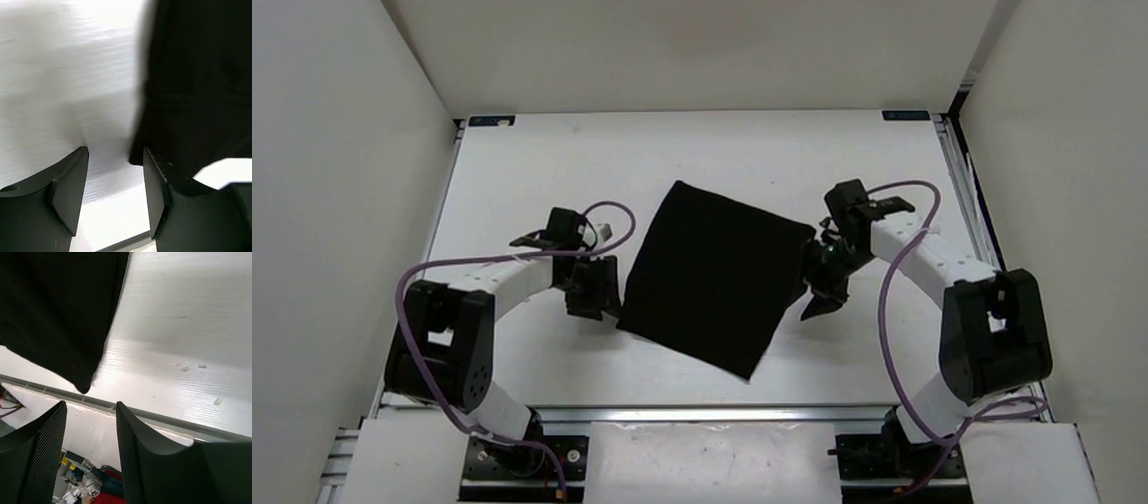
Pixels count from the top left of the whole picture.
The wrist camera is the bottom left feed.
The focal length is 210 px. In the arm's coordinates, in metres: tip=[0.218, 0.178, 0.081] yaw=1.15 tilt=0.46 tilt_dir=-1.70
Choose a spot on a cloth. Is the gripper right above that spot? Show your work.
Cloth: pixel (25, 304)
Going straight down, the gripper lands at: (127, 337)
Gap right in the image ≈ -0.108 m
Gap up in the image ≈ 0.003 m
Image right, in the arm's axes = (cos(yaw), sin(yaw)) = (cos(1.15), sin(1.15)) = (0.408, 0.913)
Image up, in the arm's axes = (-sin(yaw), cos(yaw)) = (-0.913, 0.408)
Move = gap right × image right + gap up × image up = -0.108 × (0.408, 0.913) + 0.003 × (-0.913, 0.408) = (-0.047, -0.097) m
New position = tip + move = (0.218, 0.178) + (-0.047, -0.097) = (0.171, 0.081) m
Distance to move = √((-0.047)² + (-0.097)²) = 0.108 m
Lined up (within 0.02 m)? 0.108 ≥ 0.02, so no
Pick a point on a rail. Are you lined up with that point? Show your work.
Rail: pixel (152, 414)
Going straight down, the gripper lands at: (127, 337)
Gap right in the image ≈ 0.052 m
Gap up in the image ≈ -0.131 m
Image right, in the arm's axes = (cos(yaw), sin(yaw)) = (cos(1.15), sin(1.15)) = (0.408, 0.913)
Image up, in the arm's axes = (-sin(yaw), cos(yaw)) = (-0.913, 0.408)
Move = gap right × image right + gap up × image up = 0.052 × (0.408, 0.913) + (-0.131) × (-0.913, 0.408) = (0.141, -0.006) m
New position = tip + move = (0.218, 0.178) + (0.141, -0.006) = (0.359, 0.172) m
Distance to move = √(0.141² + (-0.006)²) = 0.141 m
Lined up (within 0.02 m)? 0.141 ≥ 0.02, so no
